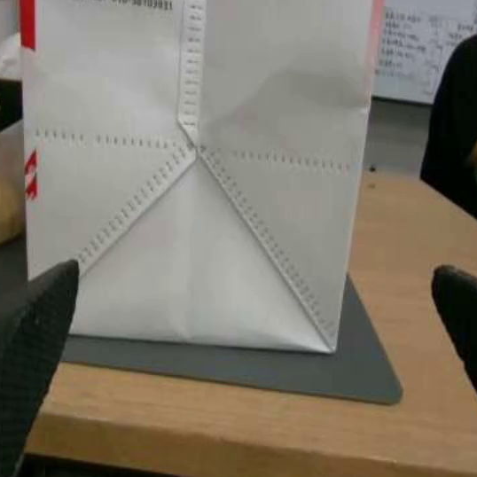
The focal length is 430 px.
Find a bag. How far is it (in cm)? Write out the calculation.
Pixel: (199, 66)
Edges: (25, 143), (364, 143)
Size in pixels = 364 − 25 = 339 px
Actual size ≈ 19.0 cm
Depth = focal length × actual size / size in pixels = 430 × 19.0 / 339 = 24.1 cm
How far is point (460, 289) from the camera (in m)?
0.109
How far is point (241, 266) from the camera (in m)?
0.257
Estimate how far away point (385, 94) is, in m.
2.453
